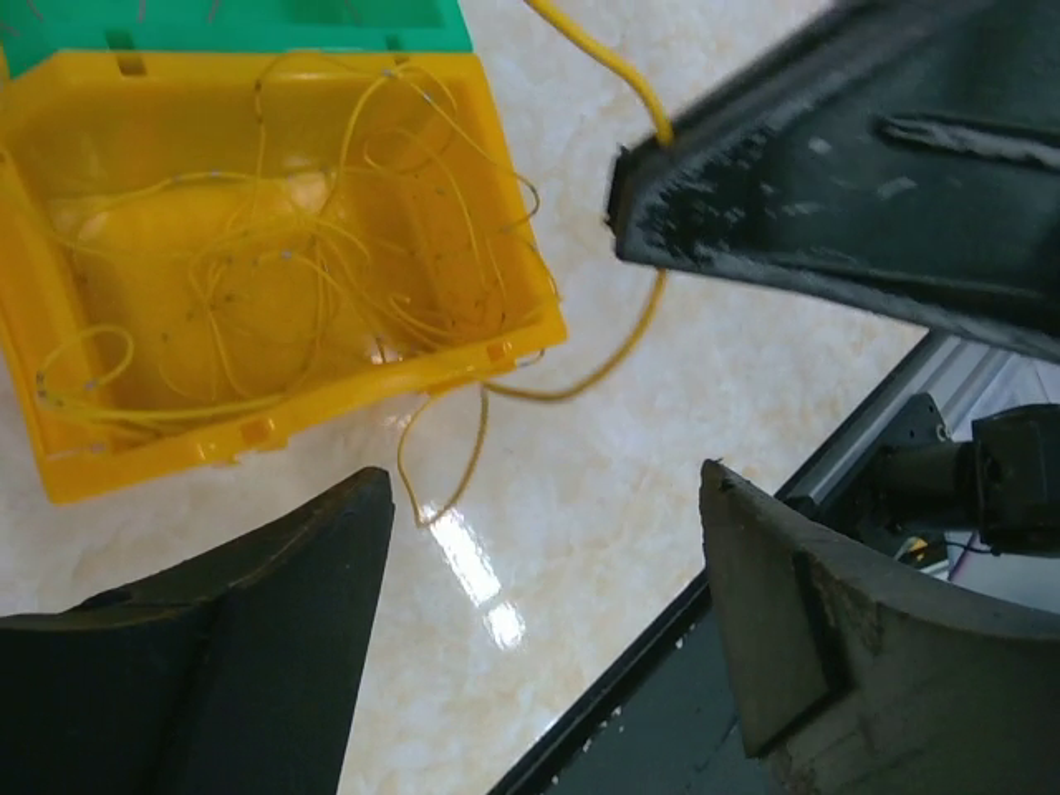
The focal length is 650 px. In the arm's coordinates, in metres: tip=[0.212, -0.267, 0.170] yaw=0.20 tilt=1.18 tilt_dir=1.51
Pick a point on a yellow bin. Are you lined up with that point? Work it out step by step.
Yellow bin: at (259, 247)
Going straight down, the gripper lands at: (352, 514)
Error right in the picture ≈ -0.049 m
Error up in the picture ≈ 0.110 m
Picture right, in the arm's axes = (cos(yaw), sin(yaw)) = (cos(0.20), sin(0.20)) = (0.980, 0.199)
Picture up, in the arm's axes = (-sin(yaw), cos(yaw)) = (-0.199, 0.980)
Move = error right * picture right + error up * picture up = -0.049 * (0.980, 0.199) + 0.110 * (-0.199, 0.980) = (-0.070, 0.098) m
New position = tip + move = (0.212, -0.267) + (-0.070, 0.098) = (0.142, -0.169) m
Length of the move = sqrt((-0.070)^2 + 0.098^2) = 0.120 m
Lined up (within 0.02 m)? 0.120 >= 0.02, so no
